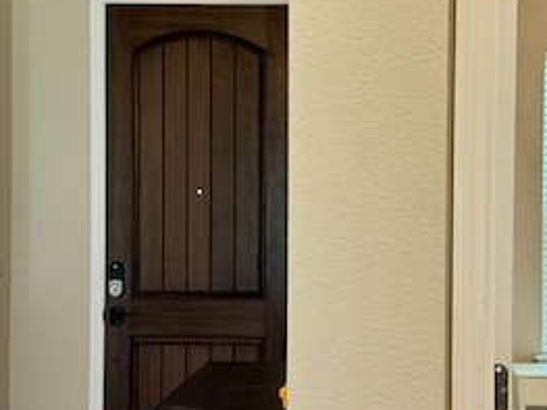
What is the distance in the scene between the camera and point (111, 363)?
12.4 feet

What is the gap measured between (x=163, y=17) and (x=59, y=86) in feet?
1.88

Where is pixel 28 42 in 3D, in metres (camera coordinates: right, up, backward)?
(-1.11, 0.74, -3.81)

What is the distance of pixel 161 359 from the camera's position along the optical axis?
3757 millimetres

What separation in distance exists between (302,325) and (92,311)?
274cm

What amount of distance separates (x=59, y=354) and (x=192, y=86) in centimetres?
139

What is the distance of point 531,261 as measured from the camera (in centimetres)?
457

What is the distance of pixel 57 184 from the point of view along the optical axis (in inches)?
150

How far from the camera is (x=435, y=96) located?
1167 millimetres

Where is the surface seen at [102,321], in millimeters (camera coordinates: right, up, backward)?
(-781, -543, -3761)

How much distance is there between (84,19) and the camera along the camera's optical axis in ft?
12.4

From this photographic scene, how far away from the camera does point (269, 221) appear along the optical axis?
3.70m

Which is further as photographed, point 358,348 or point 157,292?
point 157,292

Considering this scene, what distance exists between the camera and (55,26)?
380 centimetres

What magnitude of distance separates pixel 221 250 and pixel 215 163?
407 mm

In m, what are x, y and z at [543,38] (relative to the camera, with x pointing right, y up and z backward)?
(1.59, 0.98, -4.61)

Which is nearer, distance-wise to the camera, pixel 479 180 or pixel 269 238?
pixel 479 180

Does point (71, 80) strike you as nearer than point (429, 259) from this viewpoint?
No

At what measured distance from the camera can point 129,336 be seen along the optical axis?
3773 millimetres

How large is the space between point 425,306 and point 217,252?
263 centimetres

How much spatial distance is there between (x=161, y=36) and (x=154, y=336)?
1.39 meters
